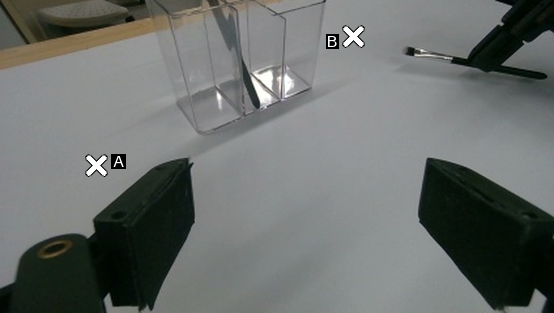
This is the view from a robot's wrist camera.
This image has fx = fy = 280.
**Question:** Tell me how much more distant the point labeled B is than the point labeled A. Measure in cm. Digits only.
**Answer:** 15.4

